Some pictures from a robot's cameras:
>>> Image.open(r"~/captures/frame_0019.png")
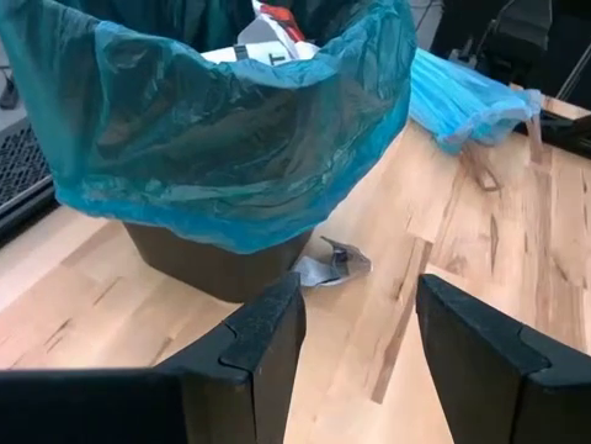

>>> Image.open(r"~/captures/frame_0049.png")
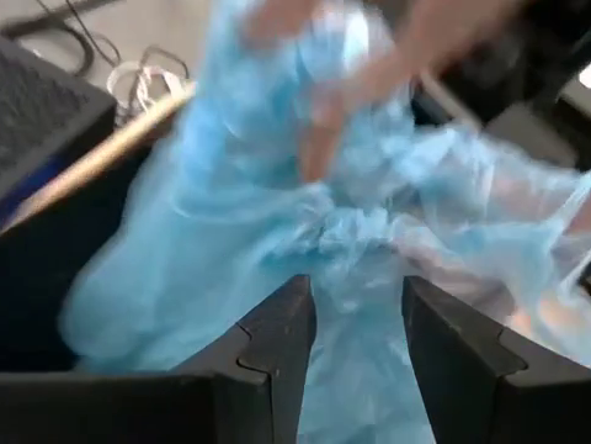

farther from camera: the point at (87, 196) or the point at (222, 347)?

point at (87, 196)

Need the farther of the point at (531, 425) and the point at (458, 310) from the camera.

point at (458, 310)

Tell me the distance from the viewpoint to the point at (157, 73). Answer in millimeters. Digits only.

1552

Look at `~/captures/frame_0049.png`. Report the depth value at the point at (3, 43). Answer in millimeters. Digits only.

726

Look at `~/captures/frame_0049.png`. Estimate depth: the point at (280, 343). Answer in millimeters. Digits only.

68

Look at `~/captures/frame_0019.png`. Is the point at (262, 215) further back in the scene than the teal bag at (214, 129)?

Yes.

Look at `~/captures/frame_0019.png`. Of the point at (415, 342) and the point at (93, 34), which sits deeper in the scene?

point at (415, 342)

